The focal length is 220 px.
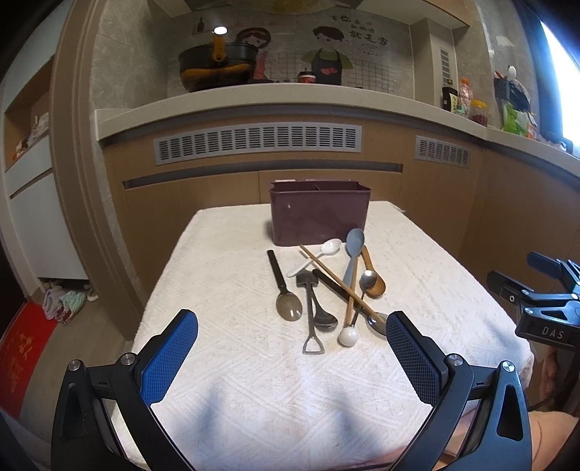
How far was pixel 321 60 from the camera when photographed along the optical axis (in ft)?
2.78

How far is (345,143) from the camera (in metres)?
0.56

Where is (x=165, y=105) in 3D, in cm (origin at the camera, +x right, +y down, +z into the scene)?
(-33.0, -36.8, 43.2)

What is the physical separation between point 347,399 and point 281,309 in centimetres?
14.1

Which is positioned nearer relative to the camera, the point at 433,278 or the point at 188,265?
the point at 433,278

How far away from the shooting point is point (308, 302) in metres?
0.29

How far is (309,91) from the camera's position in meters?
0.47

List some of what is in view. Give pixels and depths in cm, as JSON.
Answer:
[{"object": "black-handled spoon", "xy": [285, 290], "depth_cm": 30.7}, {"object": "blue-grey spoon", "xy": [352, 254], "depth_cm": 38.3}, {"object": "utensils", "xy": [336, 287], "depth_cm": 31.4}, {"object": "maroon holder", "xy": [319, 214], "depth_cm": 39.1}, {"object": "shovel-shaped opener", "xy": [311, 319], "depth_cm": 26.4}, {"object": "white tablecloth", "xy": [225, 275], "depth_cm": 34.0}]

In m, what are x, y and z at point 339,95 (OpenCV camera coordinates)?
(0.126, -0.389, 0.475)

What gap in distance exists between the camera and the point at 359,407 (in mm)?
161

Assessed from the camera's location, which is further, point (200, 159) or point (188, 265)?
point (200, 159)

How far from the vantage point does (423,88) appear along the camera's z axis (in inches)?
33.01

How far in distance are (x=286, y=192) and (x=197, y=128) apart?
14.21 inches

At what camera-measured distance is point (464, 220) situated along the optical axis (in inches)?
28.74

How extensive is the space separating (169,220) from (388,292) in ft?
2.07

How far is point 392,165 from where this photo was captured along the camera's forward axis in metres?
0.61

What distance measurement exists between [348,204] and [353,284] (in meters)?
0.15
